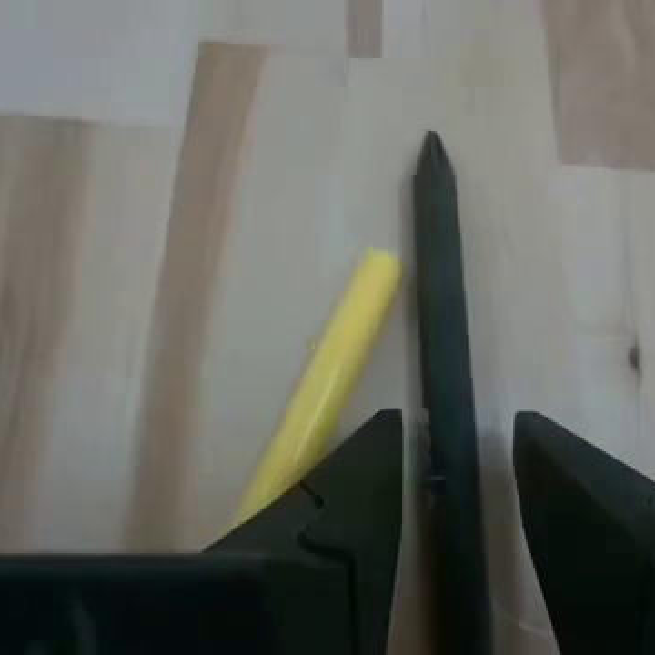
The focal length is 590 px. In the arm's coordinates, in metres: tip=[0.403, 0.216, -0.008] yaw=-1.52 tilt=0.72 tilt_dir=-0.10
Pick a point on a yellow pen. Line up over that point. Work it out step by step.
Yellow pen: at (321, 381)
Going straight down, the gripper lands at: (460, 434)
Gap right in the picture ≈ -0.027 m
Gap up in the picture ≈ 0.008 m
Picture right, in the arm's axes = (cos(yaw), sin(yaw)) = (cos(-1.52), sin(-1.52)) = (0.051, -0.999)
Picture up, in the arm's axes = (-sin(yaw), cos(yaw)) = (0.999, 0.051)
Move = gap right * picture right + gap up * picture up = -0.027 * (0.051, -0.999) + 0.008 * (0.999, 0.051) = (0.007, 0.027) m
Goal = tip + move = (0.403, 0.216) + (0.007, 0.027) = (0.410, 0.243) m
Length of the move = sqrt(0.007^2 + 0.027^2) = 0.028 m
Lined up before moving (within 0.02 m)? 0.028 >= 0.02, so no
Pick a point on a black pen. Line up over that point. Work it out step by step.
Black pen: at (439, 312)
Going straight down, the gripper lands at: (460, 434)
Gap right in the picture ≈ -0.004 m
Gap up in the picture ≈ 0.025 m
Picture right, in the arm's axes = (cos(yaw), sin(yaw)) = (cos(-1.52), sin(-1.52)) = (0.051, -0.999)
Picture up, in the arm's axes = (-sin(yaw), cos(yaw)) = (0.999, 0.051)
Move = gap right * picture right + gap up * picture up = -0.004 * (0.051, -0.999) + 0.025 * (0.999, 0.051) = (0.025, 0.005) m
Goal = tip + move = (0.403, 0.216) + (0.025, 0.005) = (0.428, 0.221) m
Length of the move = sqrt(0.025^2 + 0.005^2) = 0.025 m
Lined up before moving (within 0.02 m)? 0.025 >= 0.02, so no
